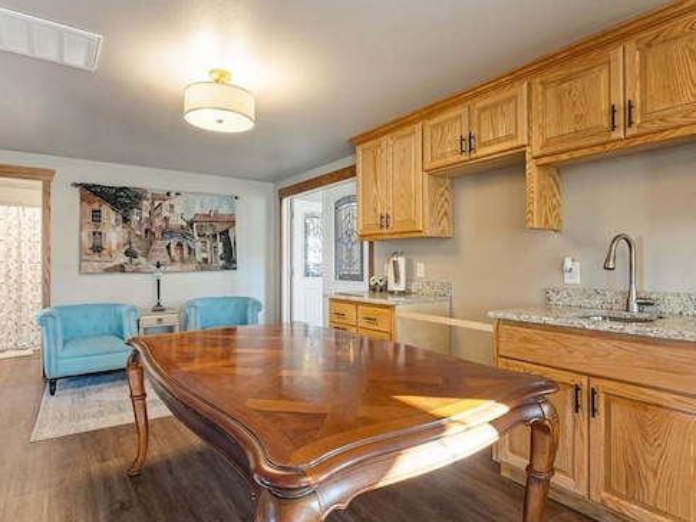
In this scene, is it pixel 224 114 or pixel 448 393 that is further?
pixel 224 114

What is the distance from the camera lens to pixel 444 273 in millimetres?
3338

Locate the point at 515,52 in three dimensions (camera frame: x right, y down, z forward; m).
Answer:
(0.88, -1.10, 2.26)

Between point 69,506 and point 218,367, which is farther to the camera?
point 69,506

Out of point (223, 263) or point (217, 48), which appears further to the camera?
point (223, 263)

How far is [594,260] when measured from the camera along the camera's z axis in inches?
93.3

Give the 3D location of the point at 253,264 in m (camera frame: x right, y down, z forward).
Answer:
(-1.28, 0.05, 5.66)

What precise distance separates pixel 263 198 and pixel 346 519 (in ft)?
14.8

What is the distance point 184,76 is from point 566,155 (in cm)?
219

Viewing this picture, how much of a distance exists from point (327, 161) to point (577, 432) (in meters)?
3.52

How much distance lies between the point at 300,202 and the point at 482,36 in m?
4.11

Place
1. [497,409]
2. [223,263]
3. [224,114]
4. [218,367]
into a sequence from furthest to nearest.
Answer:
[223,263], [224,114], [218,367], [497,409]

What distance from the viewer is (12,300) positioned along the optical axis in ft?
17.5

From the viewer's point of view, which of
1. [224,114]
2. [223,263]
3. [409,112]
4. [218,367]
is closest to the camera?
[218,367]

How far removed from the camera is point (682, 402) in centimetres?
159

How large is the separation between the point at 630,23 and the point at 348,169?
106 inches

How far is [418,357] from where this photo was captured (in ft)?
5.13

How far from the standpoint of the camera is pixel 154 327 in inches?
186

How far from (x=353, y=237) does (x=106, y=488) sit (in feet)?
12.6

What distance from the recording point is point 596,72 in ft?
6.93

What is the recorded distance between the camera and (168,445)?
8.65 ft

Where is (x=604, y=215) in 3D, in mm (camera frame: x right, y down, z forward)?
(1405, -246, 2338)

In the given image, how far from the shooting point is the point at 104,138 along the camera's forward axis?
3.71 meters
